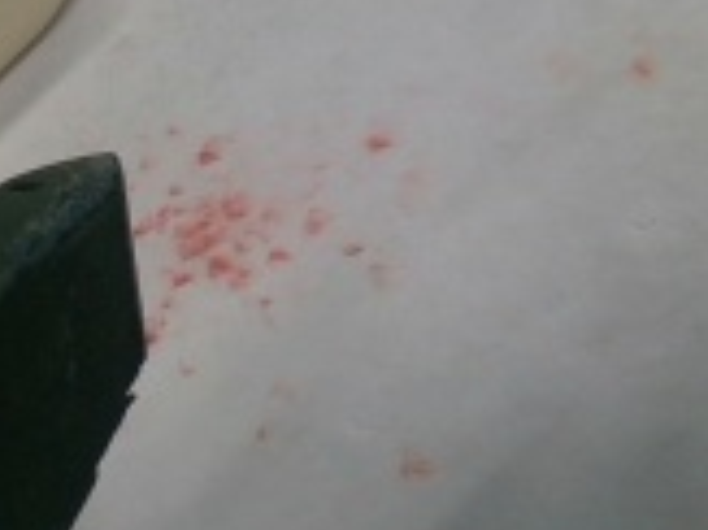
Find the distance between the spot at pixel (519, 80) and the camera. 15.9 cm.
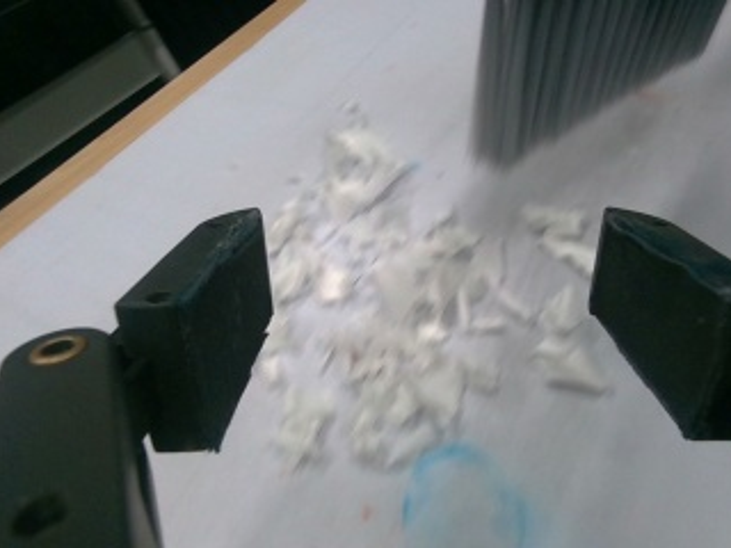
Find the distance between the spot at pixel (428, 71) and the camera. 39.3 cm.
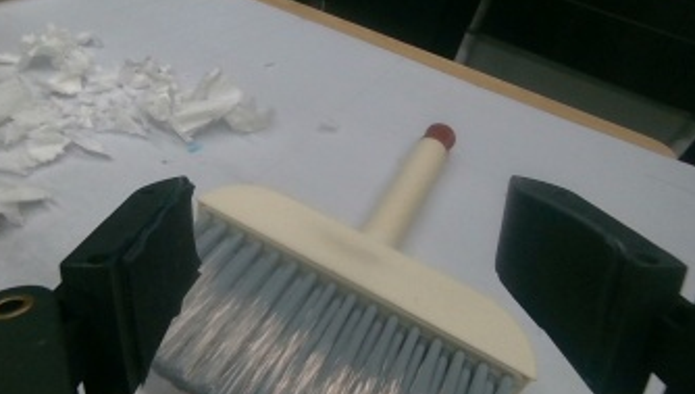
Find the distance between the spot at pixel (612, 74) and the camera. 149.8 cm.
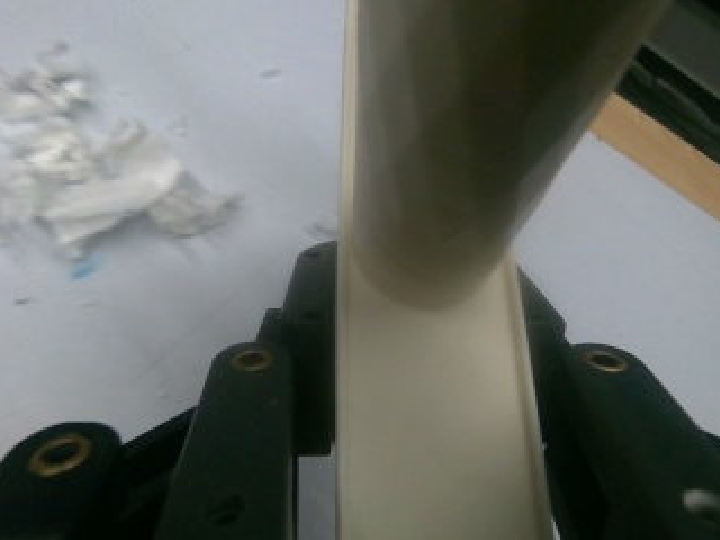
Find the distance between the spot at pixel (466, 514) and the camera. 6.5 cm.
